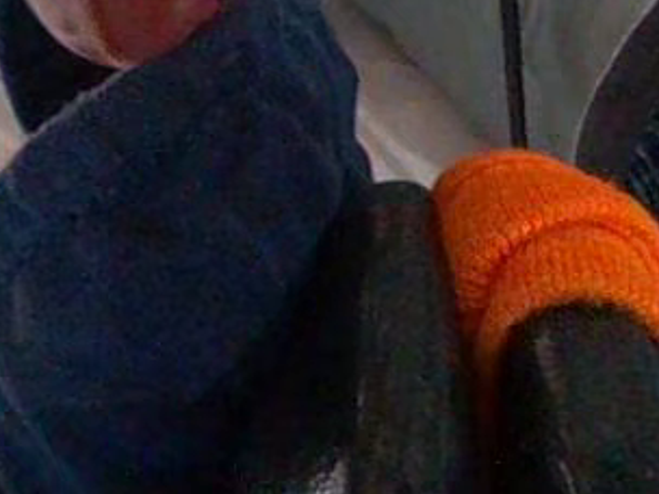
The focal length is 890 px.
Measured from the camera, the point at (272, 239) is 0.07 meters away.
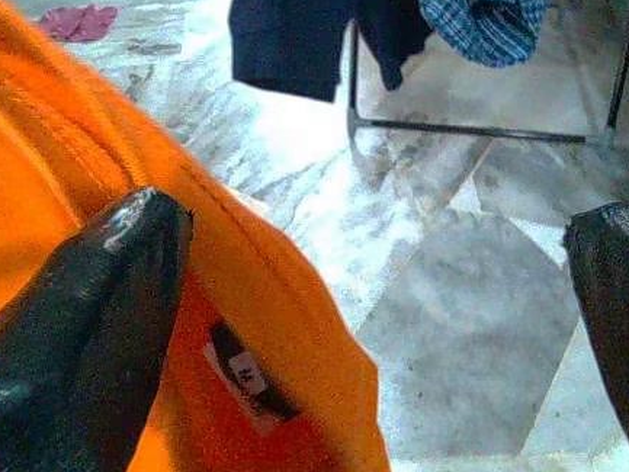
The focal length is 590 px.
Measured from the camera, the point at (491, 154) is 1.20 meters away.
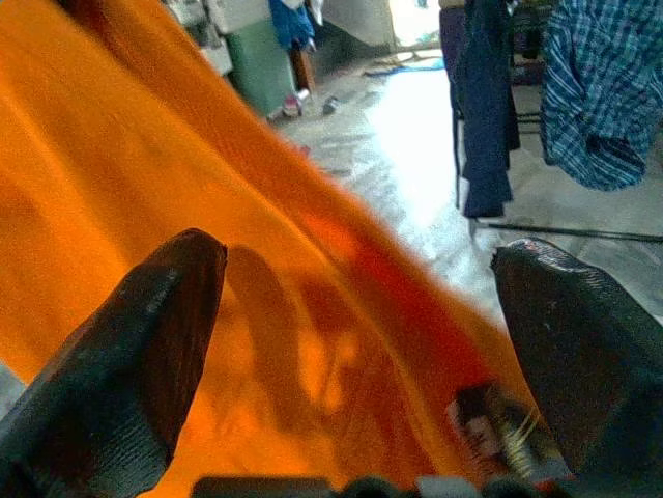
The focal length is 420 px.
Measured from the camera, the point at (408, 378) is 0.12 meters away.
